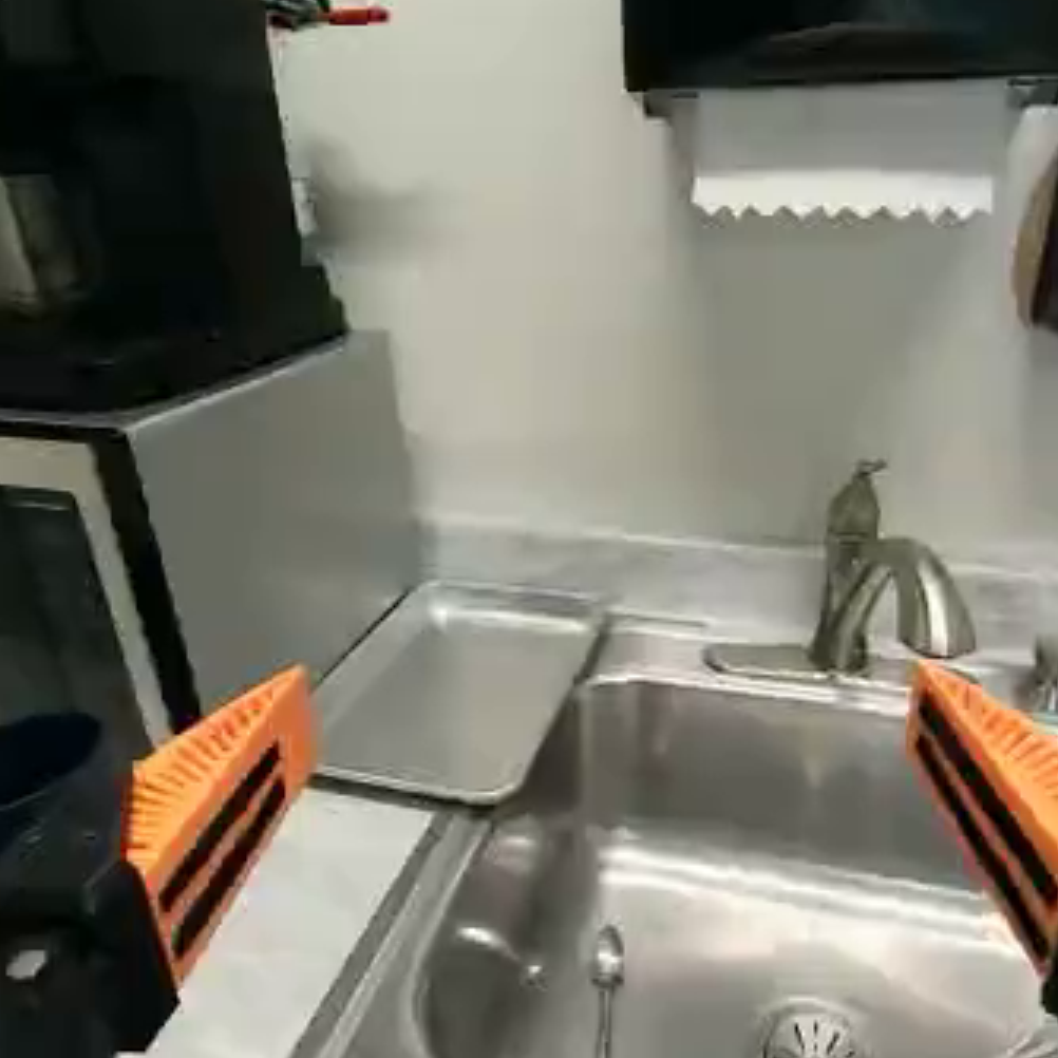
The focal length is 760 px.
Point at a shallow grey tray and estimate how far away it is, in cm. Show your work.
Pixel: (438, 704)
Endpoints: (337, 668), (559, 705)
Size in the image = √((559 − 337)² + (705 − 668)²) = 225 px
Real size ≈ 22.7 cm
Distance = focal length × real size / size in the image = 760 × 22.7 / 225 = 76.7 cm
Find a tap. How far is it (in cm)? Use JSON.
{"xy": [926, 625], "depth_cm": 51.2}
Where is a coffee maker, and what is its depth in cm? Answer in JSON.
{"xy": [74, 235], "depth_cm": 58.9}
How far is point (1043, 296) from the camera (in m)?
0.668
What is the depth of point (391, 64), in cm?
73.4
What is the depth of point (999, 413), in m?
0.738
